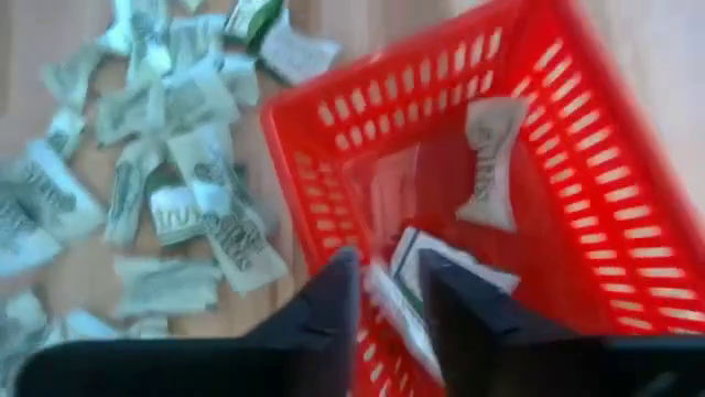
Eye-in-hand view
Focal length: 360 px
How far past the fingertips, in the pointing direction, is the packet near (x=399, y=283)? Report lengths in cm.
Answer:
3.8 centimeters
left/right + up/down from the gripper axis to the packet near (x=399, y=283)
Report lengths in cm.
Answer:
0.7 centimeters right, 3.4 centimeters down
